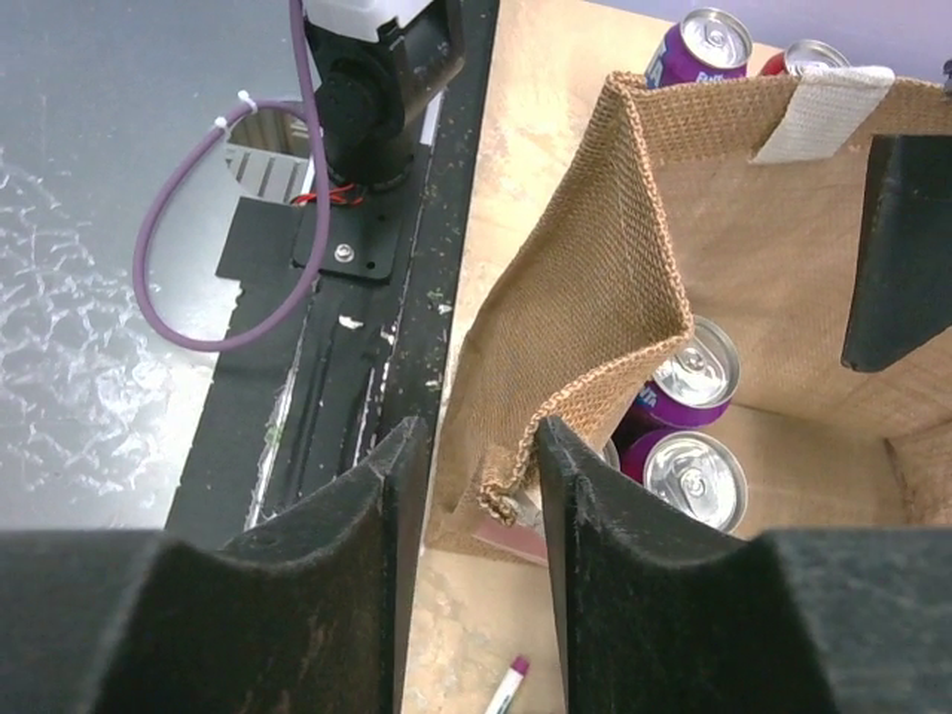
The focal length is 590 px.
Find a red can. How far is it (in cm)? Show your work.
Location: (808, 52)
Edges: (764, 64), (838, 50)
Apparent size = sqrt((838 - 764)**2 + (64 - 50)**2) = 75 px
Real size ~ 5.4 cm
Distance from the camera = focal length * real size / apparent size = 590 * 5.4 / 75 = 42.5 cm
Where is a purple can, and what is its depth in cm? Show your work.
Location: (708, 45)
Edges: (656, 50), (752, 39)
Apparent size = sqrt((752 - 656)**2 + (50 - 39)**2) = 97 px
Real size ~ 6.8 cm
Distance from the camera = focal length * real size / apparent size = 590 * 6.8 / 97 = 41.4 cm
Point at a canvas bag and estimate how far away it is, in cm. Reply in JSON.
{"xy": [662, 229], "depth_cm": 16.6}
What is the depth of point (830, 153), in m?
0.207
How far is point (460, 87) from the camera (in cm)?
50.5
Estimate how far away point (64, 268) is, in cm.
38.1
